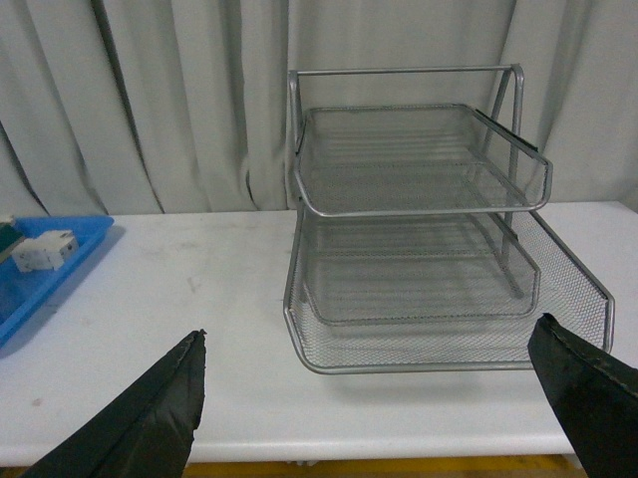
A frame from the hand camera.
Input: Depth reading at the spot at (5, 209) (centimeters)?
Output: About 75 cm.
Input: Am I right that the spot at (19, 283) is closer to the camera than the spot at (593, 313), or not? Reply YES or NO.
Output: NO.
Input: Straight-line distance, the spot at (326, 356) to the spot at (40, 397) (centimeters)?
Output: I'd say 32 cm.
Input: The spot at (5, 209) to the spot at (33, 92), how far (centimeters)?
Output: Looks like 25 cm.
Input: What is the depth value of the spot at (40, 397) (centimeters)?
Output: 41 cm, roughly.
Input: What depth does the camera see the spot at (326, 356) at (centimeters)?
Output: It's about 31 cm away.
